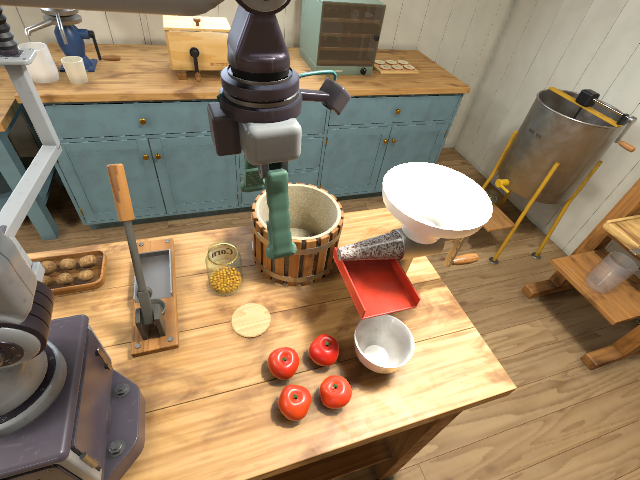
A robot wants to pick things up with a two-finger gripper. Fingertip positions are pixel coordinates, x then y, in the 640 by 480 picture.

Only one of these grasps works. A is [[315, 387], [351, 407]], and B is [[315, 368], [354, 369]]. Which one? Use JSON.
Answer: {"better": "A", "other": "misses"}

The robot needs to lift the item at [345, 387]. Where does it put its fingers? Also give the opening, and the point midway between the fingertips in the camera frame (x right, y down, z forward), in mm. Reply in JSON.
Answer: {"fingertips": [[315, 384], [354, 401]], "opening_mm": 82, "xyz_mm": [29, 298, 686]}

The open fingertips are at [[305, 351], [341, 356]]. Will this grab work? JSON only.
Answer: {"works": true}

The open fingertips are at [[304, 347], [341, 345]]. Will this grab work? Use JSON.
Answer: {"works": true}

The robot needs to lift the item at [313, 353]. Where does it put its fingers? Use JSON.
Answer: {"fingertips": [[307, 344], [341, 357]]}

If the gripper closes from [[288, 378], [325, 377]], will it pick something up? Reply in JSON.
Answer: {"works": false, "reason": "finger_hits_object"}

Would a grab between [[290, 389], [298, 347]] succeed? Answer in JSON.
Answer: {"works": false, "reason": "blocked"}

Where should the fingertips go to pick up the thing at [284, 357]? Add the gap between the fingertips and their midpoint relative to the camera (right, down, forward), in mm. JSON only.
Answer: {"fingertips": [[263, 364], [303, 366]], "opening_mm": 81, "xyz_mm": [-74, 254, 713]}

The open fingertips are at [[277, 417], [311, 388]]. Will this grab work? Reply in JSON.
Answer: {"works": true}

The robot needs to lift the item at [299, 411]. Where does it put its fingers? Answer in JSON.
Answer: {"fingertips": [[273, 400], [314, 406]]}

